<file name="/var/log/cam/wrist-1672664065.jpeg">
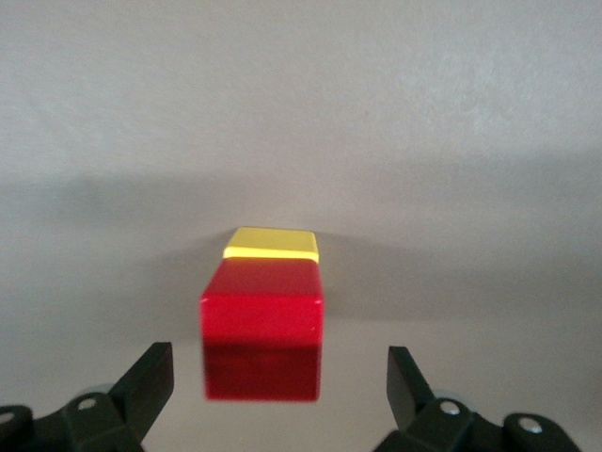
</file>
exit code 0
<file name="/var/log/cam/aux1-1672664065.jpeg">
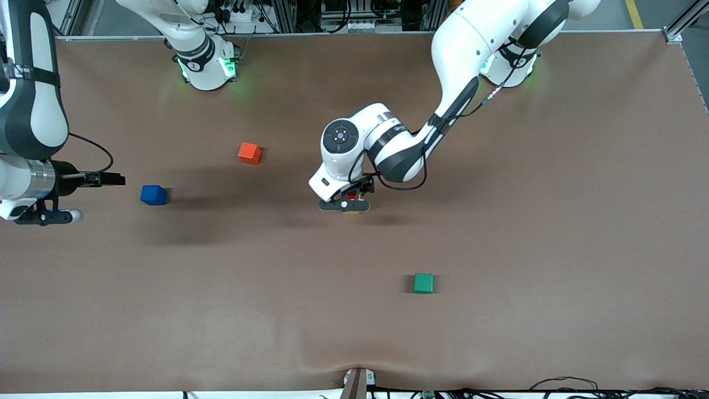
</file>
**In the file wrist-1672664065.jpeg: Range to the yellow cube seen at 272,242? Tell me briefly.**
Approximately 21.2 cm.

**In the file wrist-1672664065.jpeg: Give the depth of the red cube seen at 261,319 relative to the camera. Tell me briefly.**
14.9 cm.

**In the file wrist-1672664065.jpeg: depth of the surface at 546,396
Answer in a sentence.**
The camera is 27.3 cm from the surface at 546,396.

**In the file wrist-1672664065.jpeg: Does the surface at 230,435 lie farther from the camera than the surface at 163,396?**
Yep

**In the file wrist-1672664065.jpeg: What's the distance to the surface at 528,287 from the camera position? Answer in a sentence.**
I'd estimate 25.3 cm.

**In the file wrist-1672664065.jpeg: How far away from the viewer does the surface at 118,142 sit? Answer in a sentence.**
The surface at 118,142 sits about 22.9 cm away.

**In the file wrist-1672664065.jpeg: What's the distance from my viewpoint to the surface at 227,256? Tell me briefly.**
Depth: 19.5 cm.

